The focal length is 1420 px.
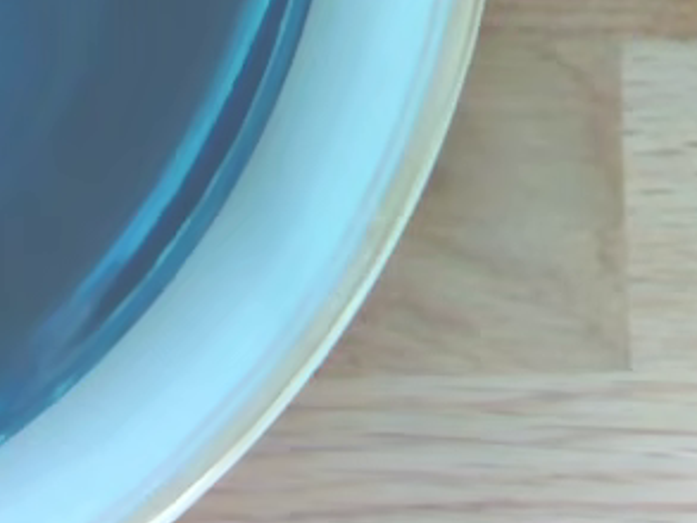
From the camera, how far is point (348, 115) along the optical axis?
0.622 feet

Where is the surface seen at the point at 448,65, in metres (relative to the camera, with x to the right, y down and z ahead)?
(0.013, -0.026, 0.188)

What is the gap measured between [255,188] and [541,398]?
0.05m

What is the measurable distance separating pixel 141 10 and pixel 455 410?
0.07 m

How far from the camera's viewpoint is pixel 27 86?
202mm

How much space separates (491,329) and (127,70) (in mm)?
62

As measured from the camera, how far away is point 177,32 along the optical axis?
0.20 meters

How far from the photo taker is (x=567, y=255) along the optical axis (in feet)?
0.66

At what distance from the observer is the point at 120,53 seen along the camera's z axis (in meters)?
0.20

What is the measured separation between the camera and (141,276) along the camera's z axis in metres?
0.20

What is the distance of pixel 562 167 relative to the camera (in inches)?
7.86

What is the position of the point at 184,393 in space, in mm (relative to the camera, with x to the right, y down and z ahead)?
(-22, 17, 194)

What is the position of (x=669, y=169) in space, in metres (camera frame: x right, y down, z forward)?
(0.045, -0.013, 0.198)

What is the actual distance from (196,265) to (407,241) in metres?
0.03

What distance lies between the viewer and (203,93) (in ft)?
0.64

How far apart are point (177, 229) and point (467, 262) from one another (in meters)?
0.04

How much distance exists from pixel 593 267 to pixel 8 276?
0.08 meters

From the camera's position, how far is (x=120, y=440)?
19.5 cm
